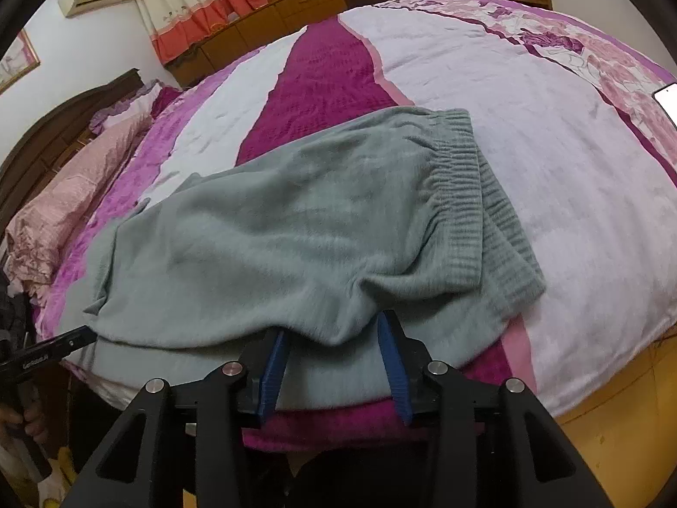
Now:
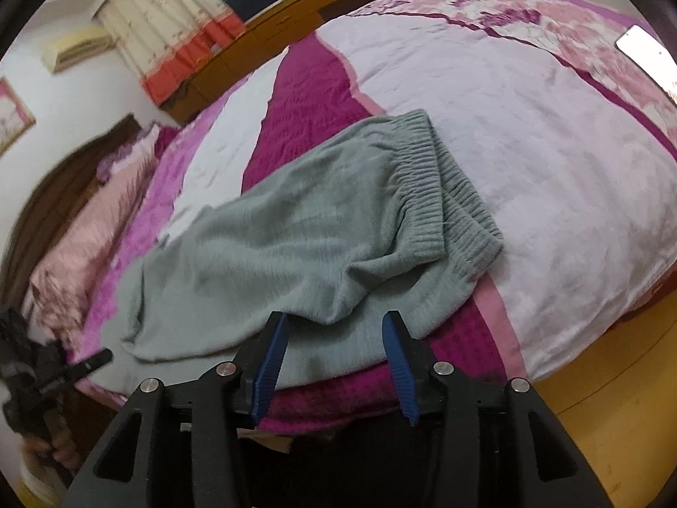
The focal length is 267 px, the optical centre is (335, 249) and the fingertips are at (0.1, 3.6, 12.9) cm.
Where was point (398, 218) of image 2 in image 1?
[427, 230]
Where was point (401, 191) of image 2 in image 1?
[435, 199]
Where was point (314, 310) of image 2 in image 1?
[316, 327]
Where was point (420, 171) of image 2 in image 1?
[461, 181]
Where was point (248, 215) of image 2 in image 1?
[243, 193]
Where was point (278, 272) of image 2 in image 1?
[274, 269]
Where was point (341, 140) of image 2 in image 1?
[364, 125]
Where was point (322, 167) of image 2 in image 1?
[340, 151]
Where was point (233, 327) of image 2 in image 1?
[209, 324]
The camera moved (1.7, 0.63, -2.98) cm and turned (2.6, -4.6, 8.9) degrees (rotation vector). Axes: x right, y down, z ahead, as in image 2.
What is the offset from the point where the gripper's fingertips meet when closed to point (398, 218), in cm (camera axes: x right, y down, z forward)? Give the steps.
Match in image 1: (427, 230)
Lens distortion: small
With the camera's turn undone = (427, 230) rotated by (-2.6, 4.6, -8.9) degrees = (448, 226)
Disparity in x = 448 - 398 = 50 px
Pixels from centre = 448 - 335 = 113 px
Depth = (focal length * move right - pixels from centre * move ahead) / disparity = (267 * 1.7 - 113 * (-2.98)) / 50 = (453.9 - (-336.74)) / 50 = 790.64 / 50 = 15.8 cm
Right of the camera = (x - centre x) * depth / focal length = (398 - 335) * 15.8 / 267 = 3.7 cm
Down from the camera = (y - centre y) * depth / focal length = (218 - 249) * 15.8 / 267 = -1.8 cm
Offset = (right, down, depth) - fingertips = (3.7, -1.8, 15.8) - (0.1, 3.6, 12.9) = (3.6, -5.4, 2.9) cm
Is that point where the fingertips would close? no
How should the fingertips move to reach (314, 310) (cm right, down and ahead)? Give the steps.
Match in image 1: (316, 327)
Lens distortion: small
With the camera's turn undone = (316, 327) rotated by (-2.6, 4.6, -8.9) degrees = (351, 341)
Disparity in x = 351 - 314 = 37 px
Pixels from centre = 351 - 335 = 16 px
Depth = (focal length * move right - pixels from centre * move ahead) / disparity = (267 * 1.7 - 16 * (-2.98)) / 37 = (453.9 - (-47.68)) / 37 = 501.58 / 37 = 13.6 cm
Right of the camera = (x - centre x) * depth / focal length = (314 - 335) * 13.6 / 267 = -1.1 cm
Down from the camera = (y - centre y) * depth / focal length = (310 - 249) * 13.6 / 267 = 3.1 cm
Offset = (right, down, depth) - fingertips = (-1.1, 3.1, 13.6) - (0.1, 3.6, 12.9) = (-1.2, -0.5, 0.7) cm
Is that point where the fingertips would close? maybe
